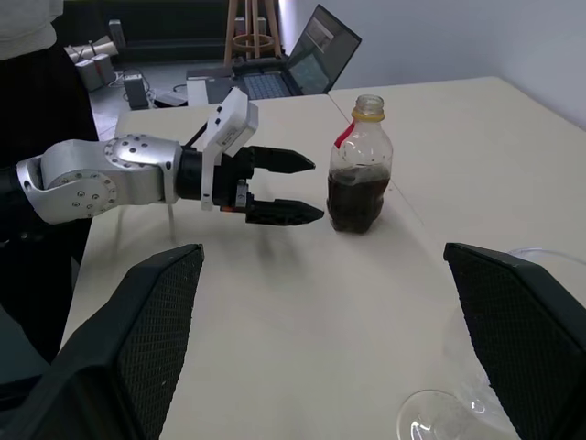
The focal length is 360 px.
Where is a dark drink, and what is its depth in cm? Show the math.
Position in the image: (354, 188)
Edge pixels: (328, 198), (383, 200)
Size in pixels = sqrt((383 - 328)**2 + (200 - 198)**2) = 55 px
Physical size ~ 6.1 cm
Distance from the camera = focal length * physical size / size in pixels = 360 * 6.1 / 55 = 39.9 cm
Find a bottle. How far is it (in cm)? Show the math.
Position in the image: (361, 159)
Edge pixels: (331, 160), (390, 167)
Size in pixels = sqrt((390 - 331)**2 + (167 - 160)**2) = 59 px
Physical size ~ 6.2 cm
Distance from the camera = focal length * physical size / size in pixels = 360 * 6.2 / 59 = 37.8 cm
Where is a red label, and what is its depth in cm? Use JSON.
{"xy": [349, 130], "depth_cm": 36.7}
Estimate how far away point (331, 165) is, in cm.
38.6
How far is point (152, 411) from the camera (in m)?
0.07
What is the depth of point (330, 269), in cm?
39.3
